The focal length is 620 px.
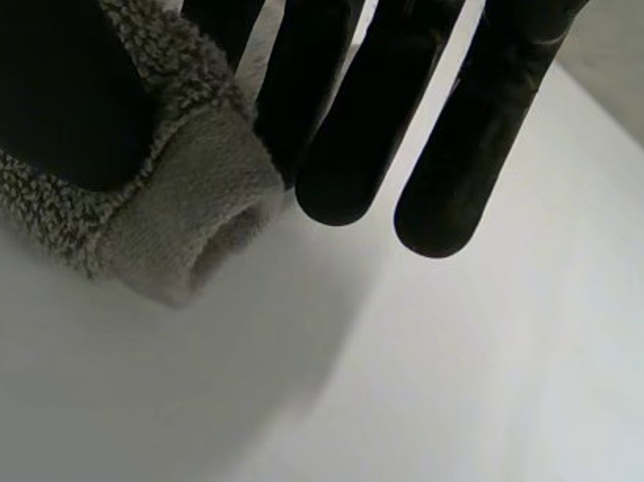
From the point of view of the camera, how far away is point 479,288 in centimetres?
24.0

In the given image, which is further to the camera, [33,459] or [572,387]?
[572,387]

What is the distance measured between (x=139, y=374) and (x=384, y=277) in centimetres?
9.8

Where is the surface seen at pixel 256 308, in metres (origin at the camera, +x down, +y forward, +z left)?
(0.018, 0.160, 0.017)

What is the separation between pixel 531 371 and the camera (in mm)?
227

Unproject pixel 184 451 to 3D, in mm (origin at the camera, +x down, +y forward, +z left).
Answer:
(43, 124, 28)

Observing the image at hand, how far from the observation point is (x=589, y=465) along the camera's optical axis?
0.706 ft

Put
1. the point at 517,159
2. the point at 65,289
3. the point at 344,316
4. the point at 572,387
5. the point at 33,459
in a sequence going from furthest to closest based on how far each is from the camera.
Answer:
the point at 517,159 → the point at 572,387 → the point at 344,316 → the point at 65,289 → the point at 33,459

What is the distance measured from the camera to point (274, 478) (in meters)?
0.13

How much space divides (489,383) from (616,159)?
0.36m

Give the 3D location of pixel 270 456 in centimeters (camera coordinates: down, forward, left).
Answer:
(4.8, 13.7, 1.1)

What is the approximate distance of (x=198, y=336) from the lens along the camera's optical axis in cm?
14.3

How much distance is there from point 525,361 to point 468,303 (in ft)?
0.09

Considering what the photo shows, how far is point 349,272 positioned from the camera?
194 millimetres

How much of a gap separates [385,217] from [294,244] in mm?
53

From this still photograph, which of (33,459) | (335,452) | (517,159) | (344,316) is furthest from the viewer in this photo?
(517,159)

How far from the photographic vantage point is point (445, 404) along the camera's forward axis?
185 millimetres

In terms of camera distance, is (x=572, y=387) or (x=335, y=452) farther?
(x=572, y=387)

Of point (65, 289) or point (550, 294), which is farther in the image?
point (550, 294)

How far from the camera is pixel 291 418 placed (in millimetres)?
146

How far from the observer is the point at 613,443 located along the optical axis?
234 millimetres

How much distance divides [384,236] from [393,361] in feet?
0.17

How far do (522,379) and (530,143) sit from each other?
0.668 feet
